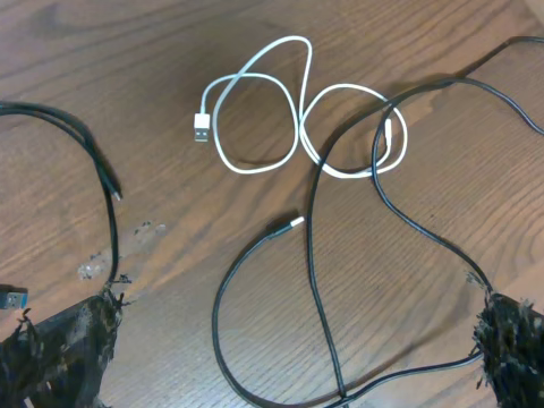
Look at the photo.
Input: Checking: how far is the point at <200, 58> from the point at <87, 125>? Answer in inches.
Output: approx. 4.9 in
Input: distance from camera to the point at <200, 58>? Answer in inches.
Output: approx. 14.4 in
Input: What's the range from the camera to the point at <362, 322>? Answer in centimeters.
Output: approx. 32.6 cm
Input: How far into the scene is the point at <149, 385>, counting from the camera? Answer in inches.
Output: approx. 12.1 in
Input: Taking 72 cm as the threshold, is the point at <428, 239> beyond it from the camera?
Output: no
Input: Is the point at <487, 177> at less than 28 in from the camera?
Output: yes
